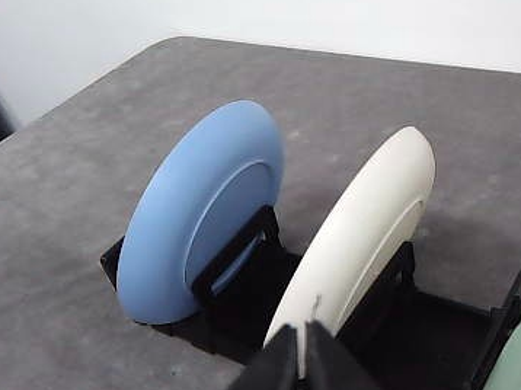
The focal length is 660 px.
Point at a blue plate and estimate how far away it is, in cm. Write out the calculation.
Pixel: (223, 170)
Edge pixels: (125, 311), (268, 114)
Size in the image = √((268 - 125)² + (311 - 114)²) = 243 px
Actual size ≈ 18.5 cm
Depth = focal length · actual size / size in the image = 660 · 18.5 / 243 = 50.2 cm
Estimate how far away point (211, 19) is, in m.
1.05
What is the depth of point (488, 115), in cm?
73.6
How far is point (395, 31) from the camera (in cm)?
86.4
